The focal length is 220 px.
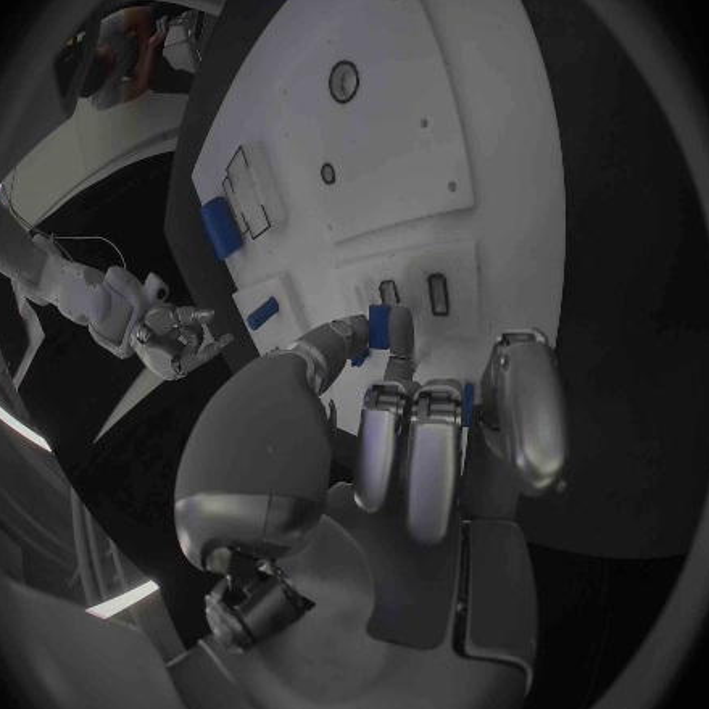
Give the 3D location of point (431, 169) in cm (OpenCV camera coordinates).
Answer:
(4.1, -7.9, 9.9)

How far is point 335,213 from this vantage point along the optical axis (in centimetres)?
14.7

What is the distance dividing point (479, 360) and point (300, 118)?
19.2cm

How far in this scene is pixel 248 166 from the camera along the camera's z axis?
15.2 cm

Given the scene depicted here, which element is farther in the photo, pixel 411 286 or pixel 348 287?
pixel 348 287

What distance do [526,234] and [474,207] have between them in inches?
1.22

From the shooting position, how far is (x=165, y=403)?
3.246ft

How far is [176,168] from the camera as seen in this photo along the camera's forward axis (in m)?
0.275

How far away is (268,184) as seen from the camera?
0.547 ft

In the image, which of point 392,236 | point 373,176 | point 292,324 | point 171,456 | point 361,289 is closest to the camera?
point 373,176

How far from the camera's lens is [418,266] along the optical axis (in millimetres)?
133

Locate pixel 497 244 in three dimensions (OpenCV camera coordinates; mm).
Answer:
(81, -50, 105)

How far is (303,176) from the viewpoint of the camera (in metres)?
0.154

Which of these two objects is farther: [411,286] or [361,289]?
[361,289]

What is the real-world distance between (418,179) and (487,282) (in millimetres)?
64

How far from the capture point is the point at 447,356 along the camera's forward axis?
164 mm

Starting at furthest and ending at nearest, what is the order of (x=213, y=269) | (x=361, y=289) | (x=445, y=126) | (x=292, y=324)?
(x=213, y=269) → (x=292, y=324) → (x=361, y=289) → (x=445, y=126)

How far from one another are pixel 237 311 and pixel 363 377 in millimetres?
289

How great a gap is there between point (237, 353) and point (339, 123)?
0.505 meters

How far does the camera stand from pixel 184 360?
0.920 ft

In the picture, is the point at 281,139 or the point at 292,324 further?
the point at 292,324

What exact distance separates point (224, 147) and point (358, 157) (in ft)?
0.610

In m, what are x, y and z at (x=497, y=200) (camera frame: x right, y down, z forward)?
(0.077, -0.066, 0.093)
